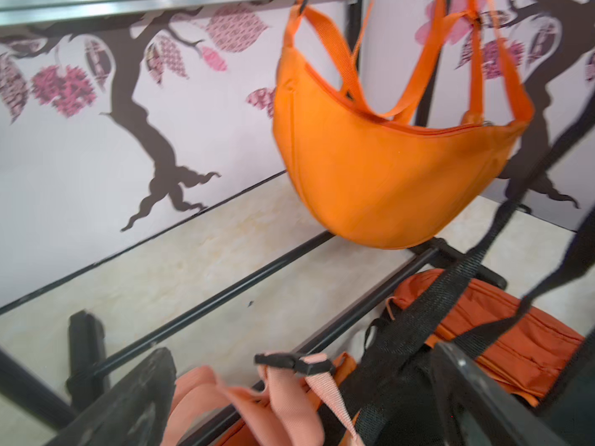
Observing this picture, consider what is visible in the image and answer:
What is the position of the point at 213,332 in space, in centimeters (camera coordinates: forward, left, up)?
(45.8, 13.2, -16.1)

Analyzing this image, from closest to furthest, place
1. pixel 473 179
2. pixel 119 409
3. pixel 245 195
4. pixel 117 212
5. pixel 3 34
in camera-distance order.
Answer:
pixel 119 409
pixel 473 179
pixel 3 34
pixel 117 212
pixel 245 195

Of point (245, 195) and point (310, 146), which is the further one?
point (245, 195)

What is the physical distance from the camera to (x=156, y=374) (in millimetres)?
89

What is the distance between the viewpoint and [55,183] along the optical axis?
20.45 inches

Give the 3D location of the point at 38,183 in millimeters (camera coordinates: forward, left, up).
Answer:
(502, 463, 68)

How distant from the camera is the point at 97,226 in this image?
59.5 cm

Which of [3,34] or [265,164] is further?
[265,164]

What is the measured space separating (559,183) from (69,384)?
37.80 inches

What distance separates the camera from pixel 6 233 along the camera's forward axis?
1.645 feet

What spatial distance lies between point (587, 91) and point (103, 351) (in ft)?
3.10

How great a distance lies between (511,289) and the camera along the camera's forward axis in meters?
0.48

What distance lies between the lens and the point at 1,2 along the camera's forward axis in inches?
14.82

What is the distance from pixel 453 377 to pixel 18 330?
65.4cm

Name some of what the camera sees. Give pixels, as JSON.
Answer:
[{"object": "black strap", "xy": [456, 277]}]

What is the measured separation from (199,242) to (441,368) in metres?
0.58

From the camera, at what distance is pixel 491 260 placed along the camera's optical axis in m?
0.53

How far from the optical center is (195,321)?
0.47 meters
